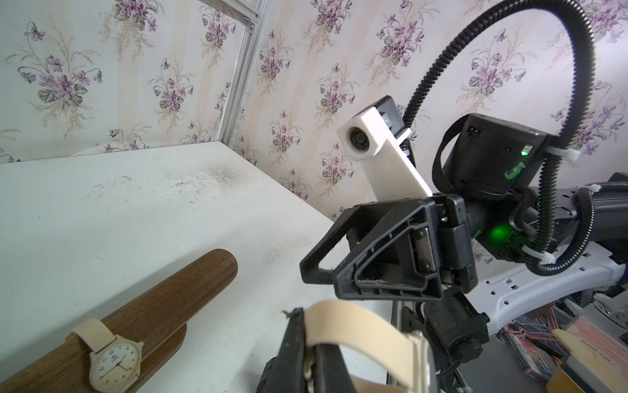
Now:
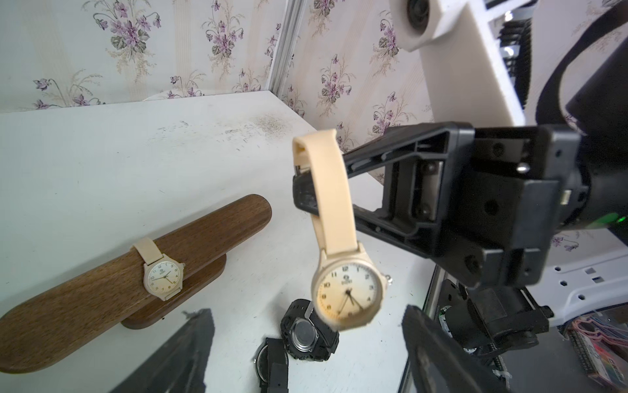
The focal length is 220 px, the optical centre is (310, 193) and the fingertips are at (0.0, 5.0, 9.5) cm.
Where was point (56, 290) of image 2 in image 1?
out of view
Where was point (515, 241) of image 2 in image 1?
[461, 263]
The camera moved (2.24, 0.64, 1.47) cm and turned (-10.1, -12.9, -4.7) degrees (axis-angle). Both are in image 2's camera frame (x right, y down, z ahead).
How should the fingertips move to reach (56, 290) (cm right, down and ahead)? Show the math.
In image 1: out of view, so can't triangulate
Estimated depth ≈ 17.7 cm
Right of the camera ≈ -20.5 cm
Down from the camera ≈ 7.3 cm
From the fingertips = (right, down, depth) − fingertips = (-20.5, 7.3, 17.7) − (0.0, 5.0, 9.5) = (-20.5, 2.3, 8.2) cm
Between the fingers? no
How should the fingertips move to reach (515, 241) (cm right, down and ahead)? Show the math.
In image 1: (461, 263)
Lens distortion: small, but non-square pixels can throw off triangulation
Estimated depth ≈ 9.1 cm
Right of the camera ≈ 8.5 cm
Down from the camera ≈ 1.8 cm
From the fingertips = (right, down, depth) − fingertips = (8.5, 1.8, 9.1) − (0.0, 5.0, 9.5) = (8.5, -3.2, -0.4) cm
Between the fingers? no
